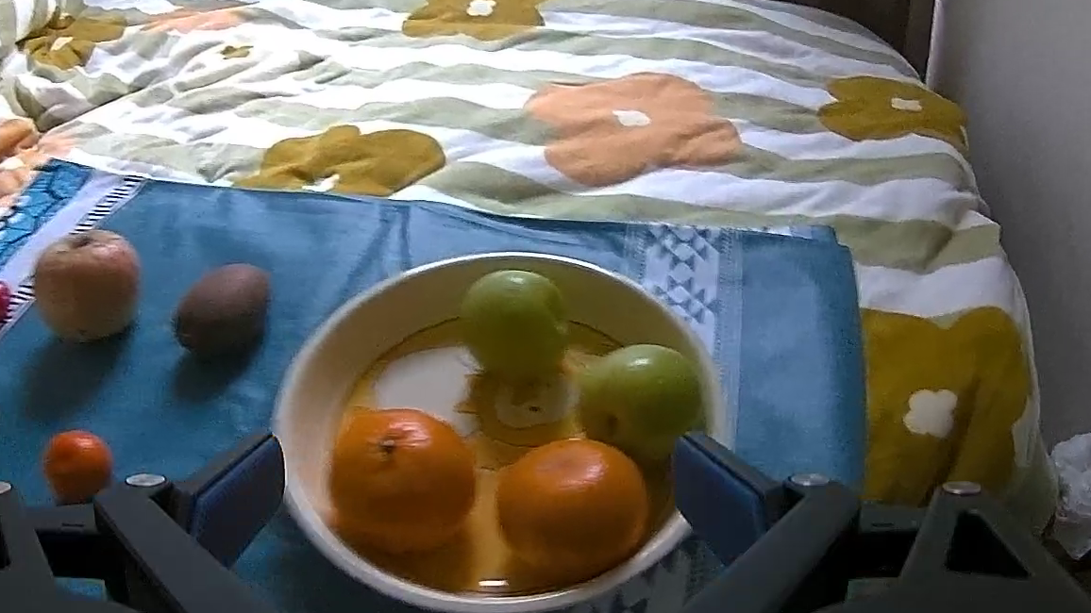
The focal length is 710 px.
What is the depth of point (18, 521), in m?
0.071
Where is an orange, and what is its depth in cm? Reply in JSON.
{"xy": [403, 472], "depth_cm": 25.3}
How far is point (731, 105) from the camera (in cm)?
89.7
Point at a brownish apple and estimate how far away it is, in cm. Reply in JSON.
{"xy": [88, 272], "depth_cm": 36.3}
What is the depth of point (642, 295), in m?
0.340
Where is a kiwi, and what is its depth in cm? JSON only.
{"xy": [219, 319], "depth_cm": 36.1}
